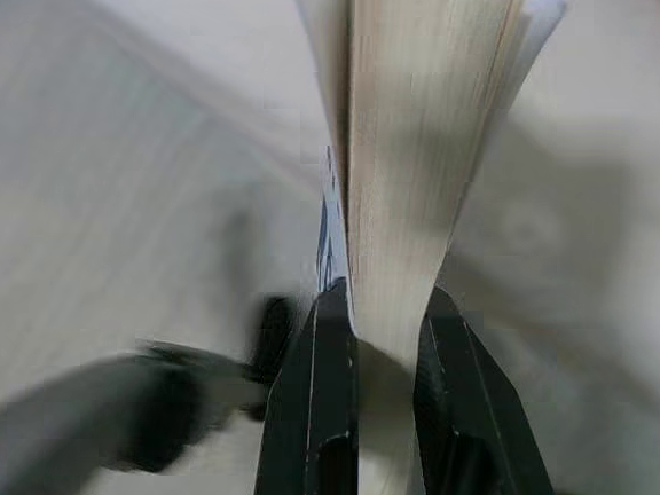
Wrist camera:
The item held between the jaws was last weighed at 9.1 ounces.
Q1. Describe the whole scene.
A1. A gripper with two dark jaws is closed around what looks like a thick book, with its cream page edges facing the camera. Behind it is a pale, blurry surface with soft shadows. At the lower left is a blurred grey and black object that looks like part of a mechanical arm or tool.

Q2. Please tell me the depth of pixel (457, 55) as seen from the camera. Report lengths in cm.
A2. 7 cm

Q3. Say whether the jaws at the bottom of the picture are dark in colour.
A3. Yes, the jaws are dark.

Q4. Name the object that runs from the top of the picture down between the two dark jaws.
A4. It looks like a thick book, seen along the edges of its pages.

Q5. From this vantage point, how far off is the book @ (411, 134) in cm?
A5. 7 cm

Q6. How far apart are pixel (368, 342) and the book @ (411, 134) in real space, point to point in cm?
A6. 3 cm

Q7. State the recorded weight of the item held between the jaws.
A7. The recorded weight of the held item is 9.1 ounces.

Q8. distance camera pixel (455, 472)
Report lengths in cm.
A8. 7 cm

